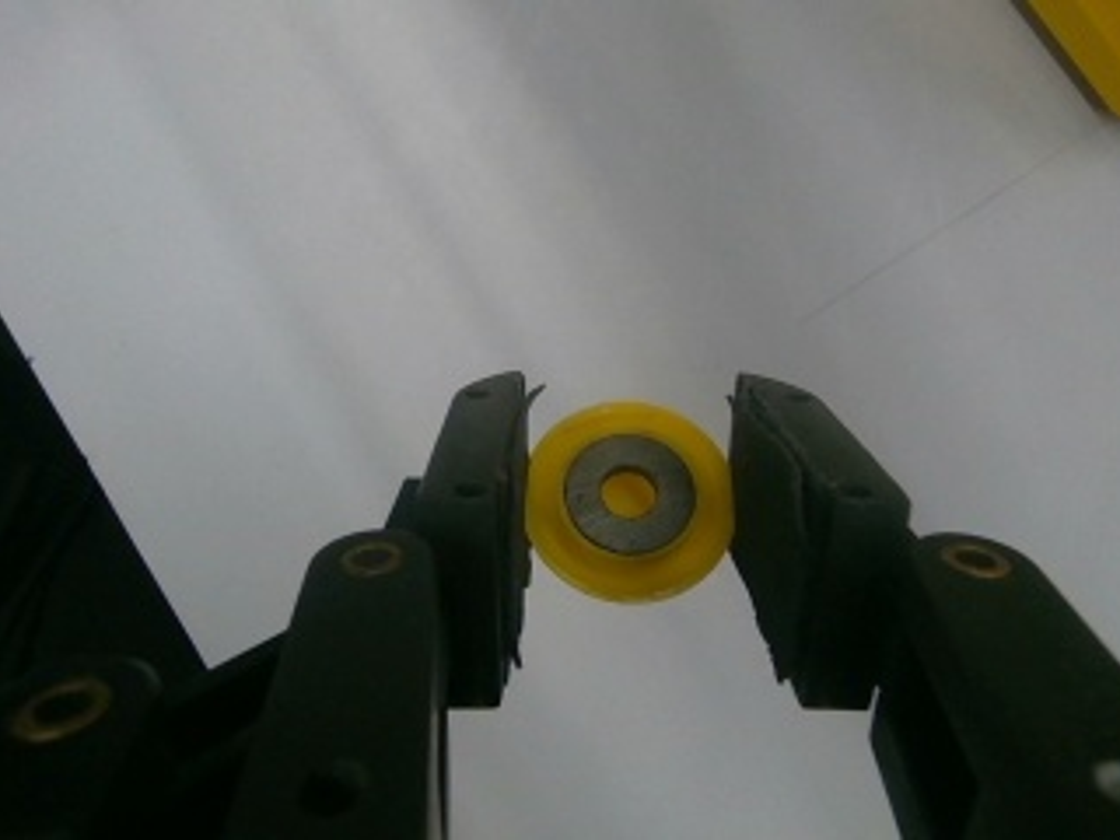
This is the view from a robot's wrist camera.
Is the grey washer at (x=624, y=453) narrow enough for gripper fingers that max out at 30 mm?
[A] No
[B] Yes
B
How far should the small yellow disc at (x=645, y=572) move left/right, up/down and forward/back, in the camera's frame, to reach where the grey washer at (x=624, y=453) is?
Left 2 mm, up 14 mm, forward 1 mm
